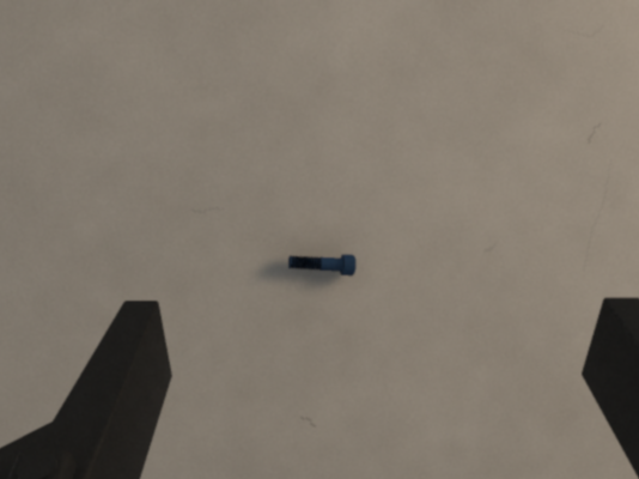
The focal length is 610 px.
point column 183, row 375 L/R of the gripper	left
viewer distance to the bolt (mm)	174
point column 183, row 375 depth along approach from fingertips (mm)	45
